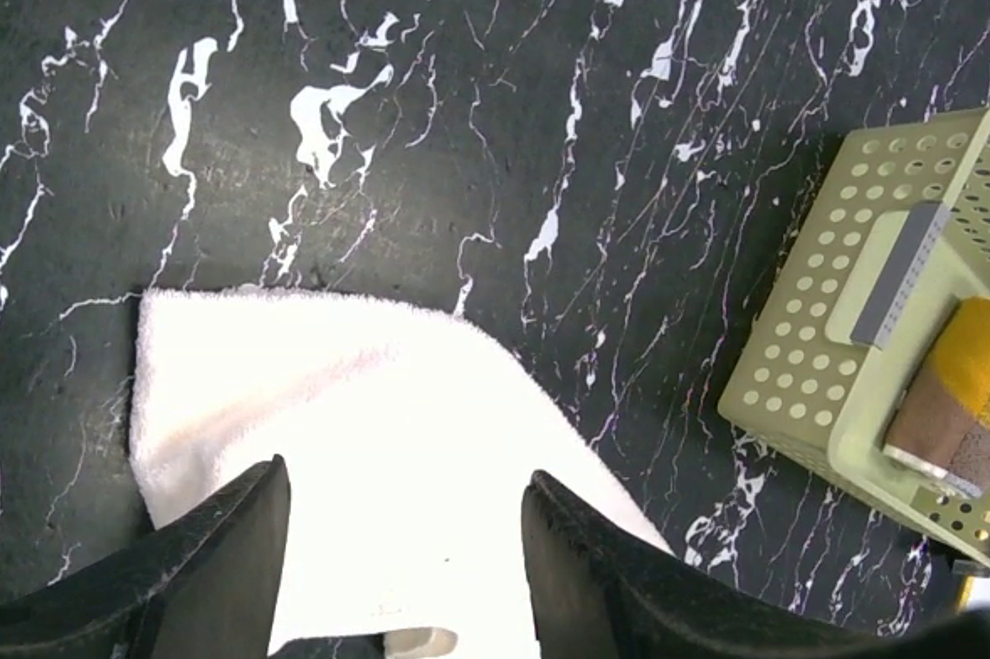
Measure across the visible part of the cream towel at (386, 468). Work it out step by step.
Actual size: about 14.8 cm
Endpoints: (307, 638), (457, 318)
Apparent size = sqrt((457 - 307)^2 + (638 - 318)^2) = 353 px
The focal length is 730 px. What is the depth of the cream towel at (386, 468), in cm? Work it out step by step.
Distance = focal length * actual size / apparent size = 730 * 14.8 / 353 = 30.6 cm
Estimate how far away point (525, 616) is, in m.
0.404
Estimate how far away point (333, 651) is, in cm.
36.2
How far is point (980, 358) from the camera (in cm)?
49.7
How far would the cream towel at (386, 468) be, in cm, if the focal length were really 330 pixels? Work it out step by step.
Distance = focal length * actual size / apparent size = 330 * 14.8 / 353 = 13.8 cm
